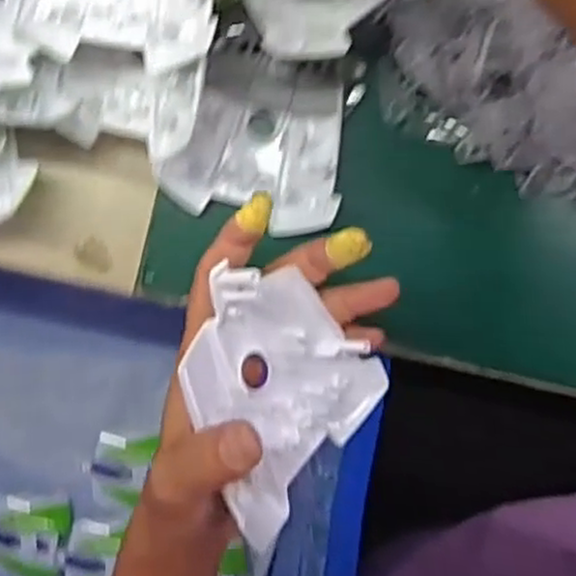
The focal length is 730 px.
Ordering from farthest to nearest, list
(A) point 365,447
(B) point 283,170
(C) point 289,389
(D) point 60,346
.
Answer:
1. (D) point 60,346
2. (A) point 365,447
3. (B) point 283,170
4. (C) point 289,389

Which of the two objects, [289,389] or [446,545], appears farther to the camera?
[446,545]

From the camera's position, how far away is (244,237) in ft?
1.029

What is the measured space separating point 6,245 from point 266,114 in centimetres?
17.3

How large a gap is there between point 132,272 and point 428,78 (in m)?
0.197

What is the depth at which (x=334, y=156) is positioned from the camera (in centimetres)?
40.8

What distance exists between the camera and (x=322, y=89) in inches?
16.13

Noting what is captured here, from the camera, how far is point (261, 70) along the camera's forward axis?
411mm

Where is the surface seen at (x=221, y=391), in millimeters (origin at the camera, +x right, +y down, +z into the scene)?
(-29, 42, 319)

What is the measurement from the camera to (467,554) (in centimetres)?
49.6

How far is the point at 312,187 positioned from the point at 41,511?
579mm

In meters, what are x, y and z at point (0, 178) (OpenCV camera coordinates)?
(-0.162, -0.061, 0.393)

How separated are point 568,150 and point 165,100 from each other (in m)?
0.219

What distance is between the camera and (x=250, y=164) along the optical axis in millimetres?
420

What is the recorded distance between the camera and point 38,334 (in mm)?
799

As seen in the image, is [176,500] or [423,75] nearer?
[176,500]

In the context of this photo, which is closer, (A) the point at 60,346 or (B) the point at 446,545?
(B) the point at 446,545

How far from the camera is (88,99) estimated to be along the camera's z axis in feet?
1.267

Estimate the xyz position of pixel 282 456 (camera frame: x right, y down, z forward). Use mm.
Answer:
(-4, 70, 330)

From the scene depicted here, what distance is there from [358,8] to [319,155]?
0.278 feet

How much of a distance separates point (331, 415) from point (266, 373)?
0.133ft

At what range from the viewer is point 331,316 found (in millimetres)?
349

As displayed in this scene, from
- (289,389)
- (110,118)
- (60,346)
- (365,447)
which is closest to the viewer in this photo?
(289,389)
